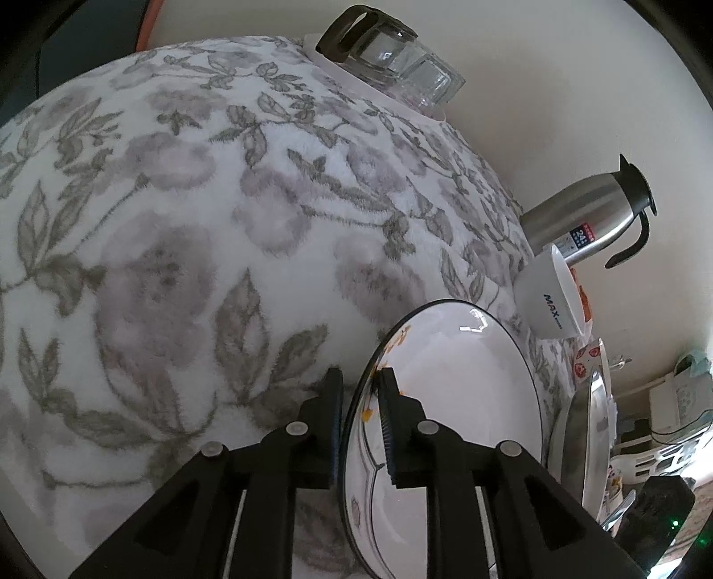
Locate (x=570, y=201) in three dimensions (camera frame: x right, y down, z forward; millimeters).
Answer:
(351, -172, 318)

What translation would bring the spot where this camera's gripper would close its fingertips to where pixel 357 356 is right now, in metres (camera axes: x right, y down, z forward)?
(0.001, -0.009, 0.008)

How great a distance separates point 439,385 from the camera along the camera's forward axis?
14.5 centimetres

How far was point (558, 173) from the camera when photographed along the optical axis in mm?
401

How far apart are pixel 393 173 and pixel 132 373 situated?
239 mm

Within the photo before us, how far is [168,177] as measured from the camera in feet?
0.368

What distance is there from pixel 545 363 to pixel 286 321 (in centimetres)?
30.2

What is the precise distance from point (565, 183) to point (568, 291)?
0.311m

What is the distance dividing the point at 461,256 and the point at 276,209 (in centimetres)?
16.5

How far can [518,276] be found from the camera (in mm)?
283

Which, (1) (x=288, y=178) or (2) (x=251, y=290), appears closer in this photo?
(2) (x=251, y=290)

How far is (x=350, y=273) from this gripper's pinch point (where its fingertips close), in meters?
0.059

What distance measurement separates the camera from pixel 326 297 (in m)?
0.142

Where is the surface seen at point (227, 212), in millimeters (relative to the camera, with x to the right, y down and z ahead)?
(-67, -49, 126)

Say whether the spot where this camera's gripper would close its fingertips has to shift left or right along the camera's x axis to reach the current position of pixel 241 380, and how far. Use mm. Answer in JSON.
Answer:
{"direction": "left", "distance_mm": 47}

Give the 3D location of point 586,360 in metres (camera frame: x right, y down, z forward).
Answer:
(0.374, 0.088, 0.318)

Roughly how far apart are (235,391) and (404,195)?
19.5 centimetres

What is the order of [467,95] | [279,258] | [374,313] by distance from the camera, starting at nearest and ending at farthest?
1. [279,258]
2. [374,313]
3. [467,95]

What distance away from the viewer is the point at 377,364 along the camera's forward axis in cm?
11.5

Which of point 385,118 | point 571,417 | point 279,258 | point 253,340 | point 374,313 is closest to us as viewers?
point 253,340

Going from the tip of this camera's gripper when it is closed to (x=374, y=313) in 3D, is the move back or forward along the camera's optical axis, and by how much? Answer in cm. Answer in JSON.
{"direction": "forward", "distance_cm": 2.4}

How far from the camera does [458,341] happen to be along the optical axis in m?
0.155

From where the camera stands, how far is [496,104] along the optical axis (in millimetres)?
373

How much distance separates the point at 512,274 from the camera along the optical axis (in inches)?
11.44

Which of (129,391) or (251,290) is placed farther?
(251,290)

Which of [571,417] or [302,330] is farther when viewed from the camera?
[571,417]

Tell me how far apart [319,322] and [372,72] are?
382 millimetres
